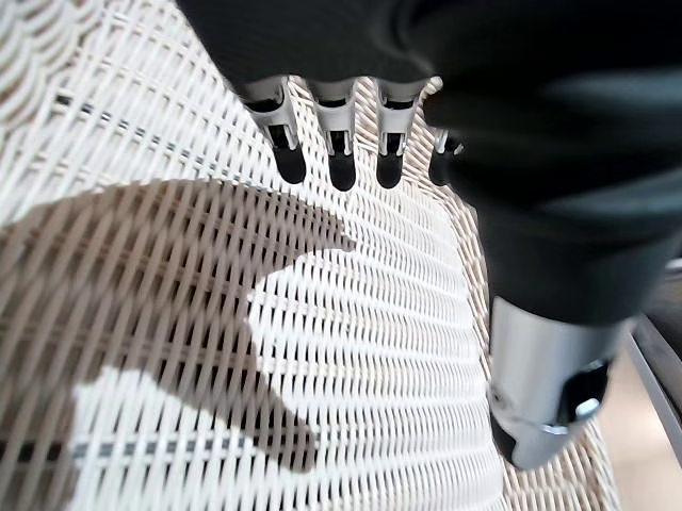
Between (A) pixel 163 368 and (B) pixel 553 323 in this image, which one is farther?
(A) pixel 163 368

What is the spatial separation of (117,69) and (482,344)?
10.57 inches

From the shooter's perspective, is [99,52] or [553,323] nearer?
[553,323]

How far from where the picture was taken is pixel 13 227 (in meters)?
0.093

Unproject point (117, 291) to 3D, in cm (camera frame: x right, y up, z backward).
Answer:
(-7.3, -0.5, -10.5)

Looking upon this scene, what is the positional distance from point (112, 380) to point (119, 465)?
0.076 ft

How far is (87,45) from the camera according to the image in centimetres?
12.4

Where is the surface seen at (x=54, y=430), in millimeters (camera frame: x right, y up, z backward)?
(-75, -40, -85)

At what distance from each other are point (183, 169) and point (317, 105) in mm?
61

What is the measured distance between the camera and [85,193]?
10.8 centimetres

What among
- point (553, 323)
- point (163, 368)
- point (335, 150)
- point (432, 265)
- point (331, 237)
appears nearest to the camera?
point (553, 323)

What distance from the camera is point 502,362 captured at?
7.3 centimetres

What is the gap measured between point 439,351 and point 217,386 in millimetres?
146

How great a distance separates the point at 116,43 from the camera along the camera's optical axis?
5.22 inches

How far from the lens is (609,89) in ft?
0.136

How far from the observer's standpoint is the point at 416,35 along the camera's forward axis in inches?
2.13

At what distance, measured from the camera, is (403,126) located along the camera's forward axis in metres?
0.124

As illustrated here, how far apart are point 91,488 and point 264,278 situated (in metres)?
0.085

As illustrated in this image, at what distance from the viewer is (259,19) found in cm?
6.3

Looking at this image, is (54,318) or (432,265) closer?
(54,318)

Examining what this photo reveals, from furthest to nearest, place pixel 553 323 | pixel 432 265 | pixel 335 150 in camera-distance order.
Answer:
pixel 432 265, pixel 335 150, pixel 553 323

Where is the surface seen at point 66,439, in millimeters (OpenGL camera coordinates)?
(-73, -43, -86)
